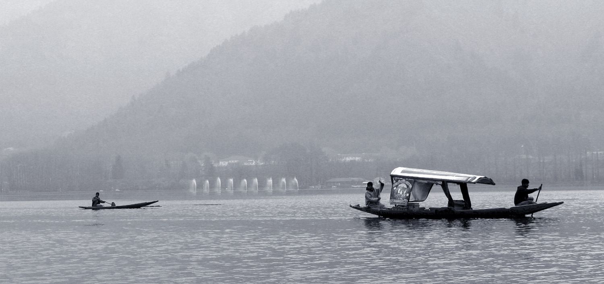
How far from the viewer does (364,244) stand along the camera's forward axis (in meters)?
64.7

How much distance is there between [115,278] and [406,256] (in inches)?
813

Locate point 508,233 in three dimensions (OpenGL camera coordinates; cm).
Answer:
(1894, -841, -7206)

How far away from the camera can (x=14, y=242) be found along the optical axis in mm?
75875

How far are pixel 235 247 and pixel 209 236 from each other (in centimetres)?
1347

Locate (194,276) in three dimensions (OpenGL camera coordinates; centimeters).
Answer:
(-644, -811, -4712)

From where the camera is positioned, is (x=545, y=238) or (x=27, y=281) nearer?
(x=27, y=281)

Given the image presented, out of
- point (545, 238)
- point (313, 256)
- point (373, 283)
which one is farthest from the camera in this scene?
point (545, 238)

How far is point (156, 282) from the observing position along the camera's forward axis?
44.8m

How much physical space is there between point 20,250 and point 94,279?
2335 centimetres

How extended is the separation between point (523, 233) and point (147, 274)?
37512 millimetres

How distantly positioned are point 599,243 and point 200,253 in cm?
3190

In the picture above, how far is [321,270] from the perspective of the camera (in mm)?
49062

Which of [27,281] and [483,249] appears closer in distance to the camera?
[27,281]

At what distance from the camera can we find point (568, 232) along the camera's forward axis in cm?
7419

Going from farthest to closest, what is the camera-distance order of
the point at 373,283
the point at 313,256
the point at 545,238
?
1. the point at 545,238
2. the point at 313,256
3. the point at 373,283

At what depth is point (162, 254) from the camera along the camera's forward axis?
6025 centimetres

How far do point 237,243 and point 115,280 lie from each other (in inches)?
936

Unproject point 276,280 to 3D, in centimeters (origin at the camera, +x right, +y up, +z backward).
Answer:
(-150, -797, -4522)

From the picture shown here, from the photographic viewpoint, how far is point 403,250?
59531 millimetres

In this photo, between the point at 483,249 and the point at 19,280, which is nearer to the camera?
the point at 19,280

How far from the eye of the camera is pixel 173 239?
7425 cm

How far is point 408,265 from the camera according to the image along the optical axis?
50781 millimetres
